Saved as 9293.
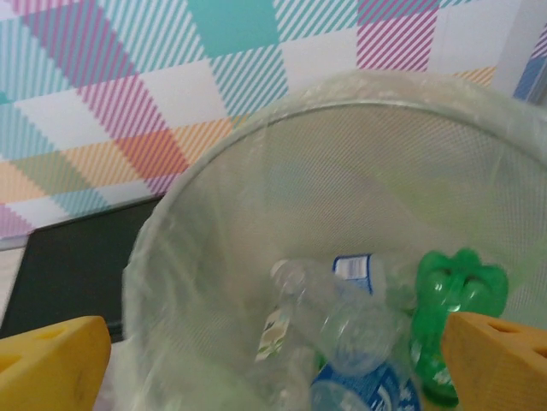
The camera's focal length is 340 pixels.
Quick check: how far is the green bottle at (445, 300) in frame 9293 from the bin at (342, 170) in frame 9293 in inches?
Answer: 5.3 inches
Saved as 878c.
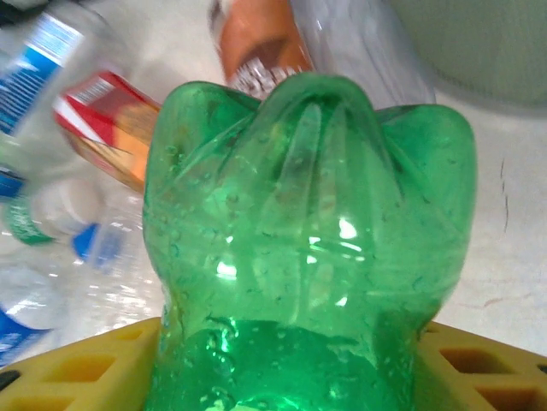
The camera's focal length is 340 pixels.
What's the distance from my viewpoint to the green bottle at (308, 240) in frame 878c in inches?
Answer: 2.4 inches
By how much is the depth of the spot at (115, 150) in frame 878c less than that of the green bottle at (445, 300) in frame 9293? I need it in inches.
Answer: 1.3 inches
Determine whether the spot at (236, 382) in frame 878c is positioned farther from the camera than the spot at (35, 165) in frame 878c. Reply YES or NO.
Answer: NO
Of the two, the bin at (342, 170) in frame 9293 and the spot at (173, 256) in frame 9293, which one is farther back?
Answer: the bin at (342, 170) in frame 9293
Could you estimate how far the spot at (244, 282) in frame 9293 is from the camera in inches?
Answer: 13.6 inches
